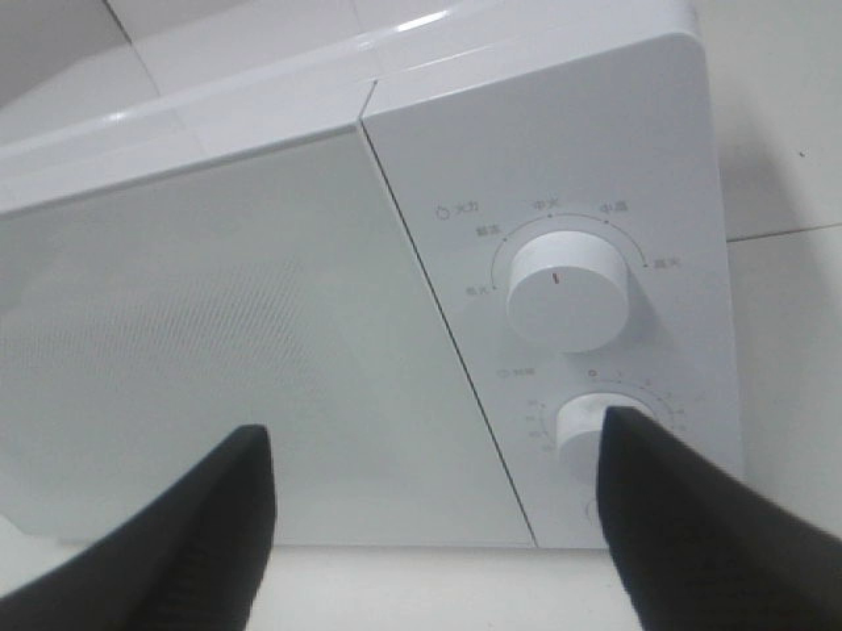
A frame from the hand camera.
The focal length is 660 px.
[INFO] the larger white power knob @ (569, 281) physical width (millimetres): 35
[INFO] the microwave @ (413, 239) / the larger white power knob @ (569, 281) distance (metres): 0.051
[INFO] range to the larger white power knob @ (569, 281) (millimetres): 194
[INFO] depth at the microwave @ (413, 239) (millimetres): 211
